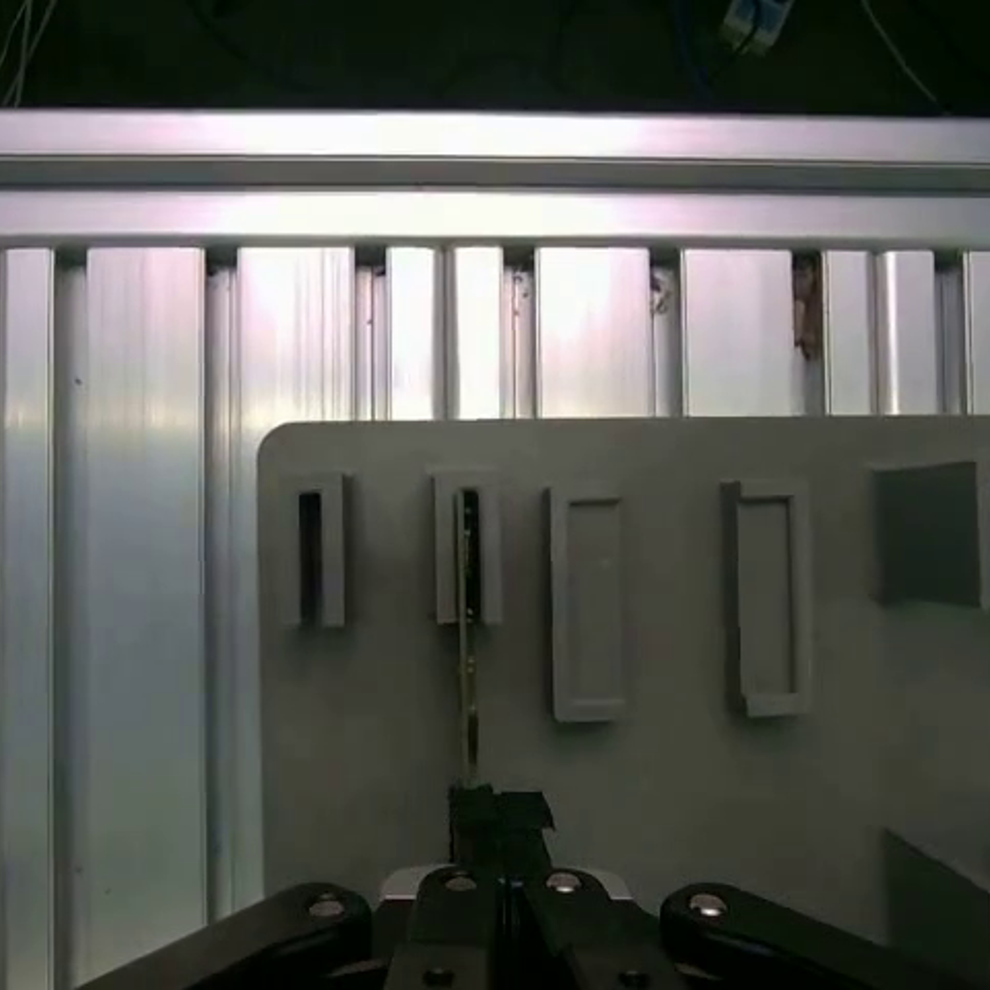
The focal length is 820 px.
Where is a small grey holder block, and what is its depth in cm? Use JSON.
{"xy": [766, 514], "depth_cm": 20.3}
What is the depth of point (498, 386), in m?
0.22
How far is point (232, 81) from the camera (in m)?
1.06
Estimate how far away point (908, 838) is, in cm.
21.0
